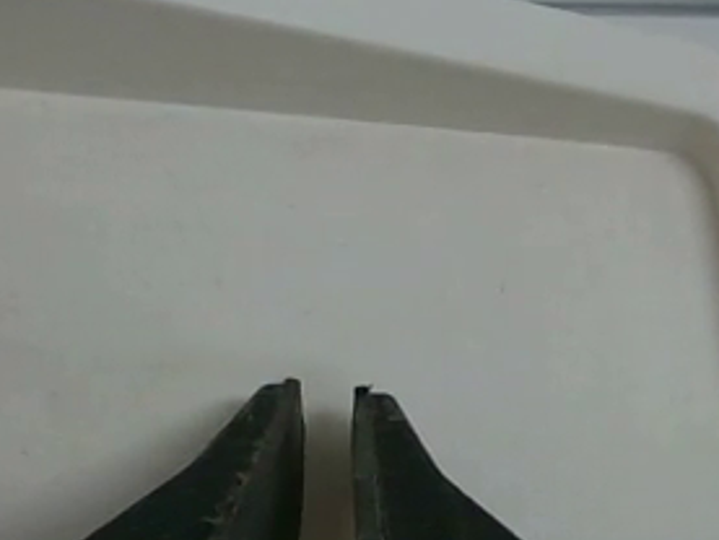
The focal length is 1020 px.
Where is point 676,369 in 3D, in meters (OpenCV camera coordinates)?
(0.053, 0.017, 0.169)

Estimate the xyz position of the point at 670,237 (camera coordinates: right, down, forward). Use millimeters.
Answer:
(55, -6, 178)

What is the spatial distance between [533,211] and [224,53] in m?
0.058

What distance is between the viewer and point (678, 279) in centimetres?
17.5

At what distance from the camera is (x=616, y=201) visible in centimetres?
17.8

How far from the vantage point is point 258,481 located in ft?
0.350

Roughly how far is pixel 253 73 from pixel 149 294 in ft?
0.127

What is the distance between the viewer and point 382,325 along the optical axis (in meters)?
0.161

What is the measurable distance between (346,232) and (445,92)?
2.8 centimetres

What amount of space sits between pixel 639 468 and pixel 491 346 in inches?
1.20

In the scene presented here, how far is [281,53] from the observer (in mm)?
158

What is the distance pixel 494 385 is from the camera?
0.531 feet

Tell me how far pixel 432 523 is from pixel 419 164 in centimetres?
9.0

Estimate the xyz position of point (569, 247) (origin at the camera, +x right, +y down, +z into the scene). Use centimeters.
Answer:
(3.6, -0.4, 17.3)

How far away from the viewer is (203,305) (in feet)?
0.514

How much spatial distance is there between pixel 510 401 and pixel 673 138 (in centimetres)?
5.7

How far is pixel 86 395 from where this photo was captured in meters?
0.148

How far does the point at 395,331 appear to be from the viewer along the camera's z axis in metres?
0.162
